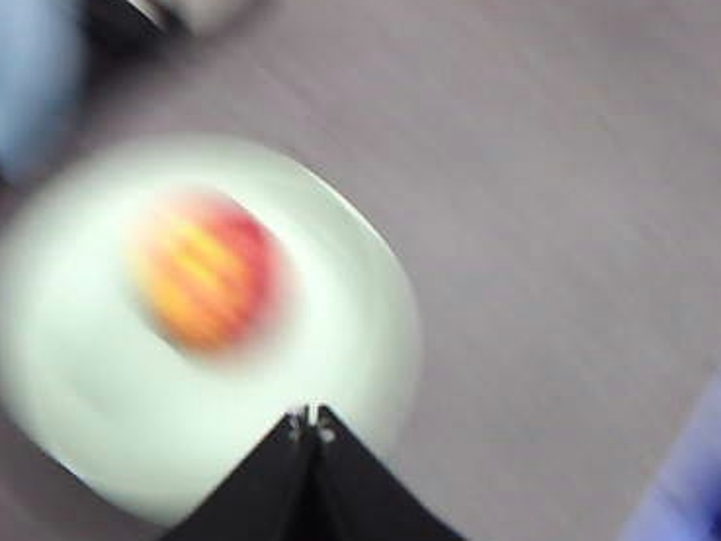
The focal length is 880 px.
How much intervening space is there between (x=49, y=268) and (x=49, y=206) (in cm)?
6.5

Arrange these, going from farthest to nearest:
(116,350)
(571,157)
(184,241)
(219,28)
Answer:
(219,28), (571,157), (116,350), (184,241)

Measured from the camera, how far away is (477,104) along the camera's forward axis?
0.56 m

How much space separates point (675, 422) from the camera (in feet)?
1.44

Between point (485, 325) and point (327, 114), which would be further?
point (327, 114)

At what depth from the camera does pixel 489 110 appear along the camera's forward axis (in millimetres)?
553

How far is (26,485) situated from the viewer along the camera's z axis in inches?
16.53

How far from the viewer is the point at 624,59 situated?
57.6 centimetres

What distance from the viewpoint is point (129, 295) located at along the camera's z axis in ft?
1.56

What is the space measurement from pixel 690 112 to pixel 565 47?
0.290 ft

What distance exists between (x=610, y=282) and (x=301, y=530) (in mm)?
395

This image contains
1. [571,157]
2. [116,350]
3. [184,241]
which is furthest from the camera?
[571,157]

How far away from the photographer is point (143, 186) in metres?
0.49

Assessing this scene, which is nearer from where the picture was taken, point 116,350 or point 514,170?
point 116,350

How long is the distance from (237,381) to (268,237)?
0.245 feet

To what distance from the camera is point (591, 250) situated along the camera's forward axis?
49.4cm

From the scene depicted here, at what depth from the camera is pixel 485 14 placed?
0.60 m

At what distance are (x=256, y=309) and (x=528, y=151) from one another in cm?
20.3

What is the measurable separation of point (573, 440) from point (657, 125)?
216mm

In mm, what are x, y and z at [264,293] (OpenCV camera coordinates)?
(-47, 12, 431)

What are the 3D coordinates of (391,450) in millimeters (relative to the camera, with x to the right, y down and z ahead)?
(15, 87, 430)

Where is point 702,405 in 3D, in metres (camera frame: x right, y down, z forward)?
(0.165, 0.065, 0.443)
